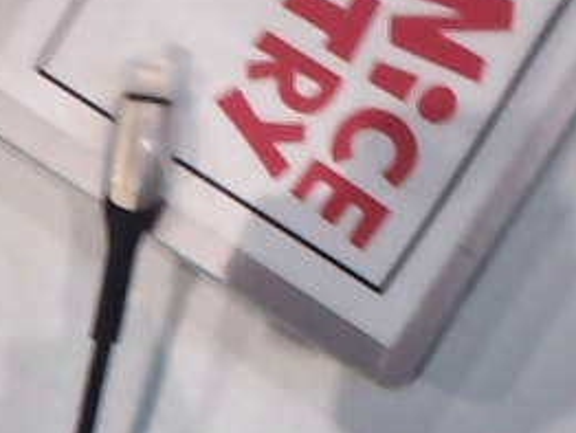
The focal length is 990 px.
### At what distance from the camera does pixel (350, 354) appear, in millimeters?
173 mm.

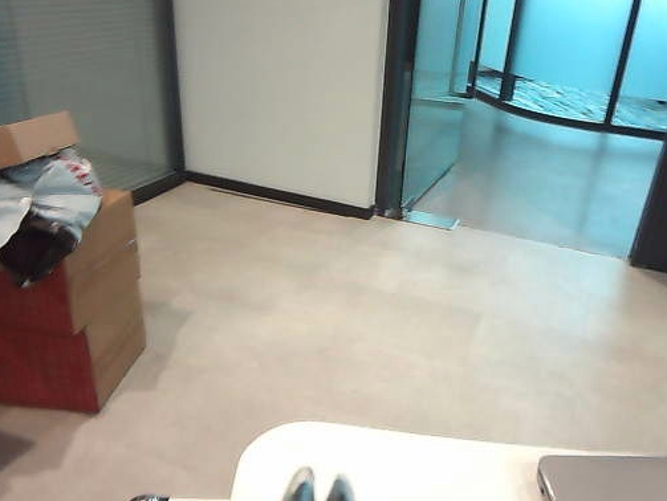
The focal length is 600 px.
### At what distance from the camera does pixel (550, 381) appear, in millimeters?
1609 mm.

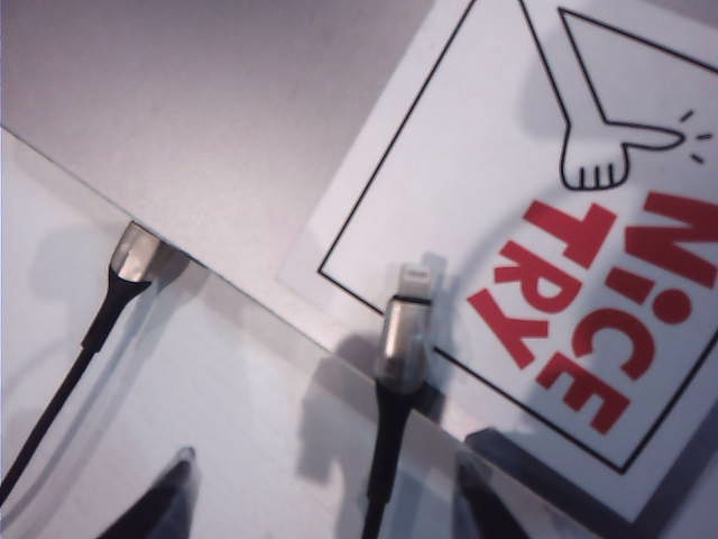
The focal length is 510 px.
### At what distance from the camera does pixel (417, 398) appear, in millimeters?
111 mm.

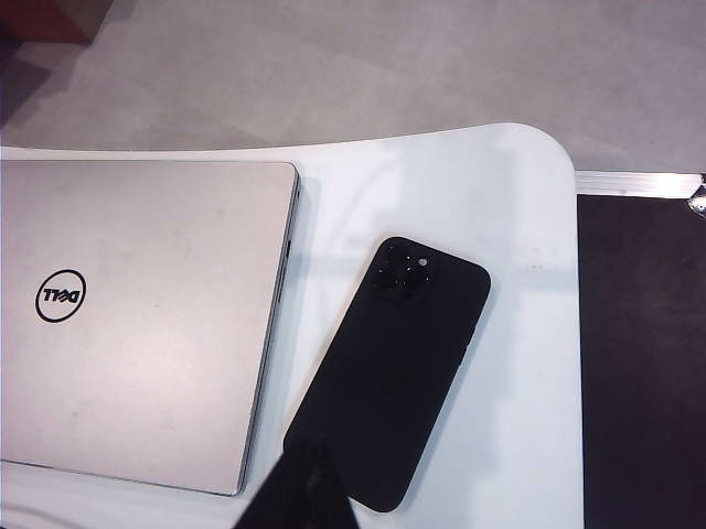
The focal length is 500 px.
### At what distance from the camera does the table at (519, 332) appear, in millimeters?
319 mm.

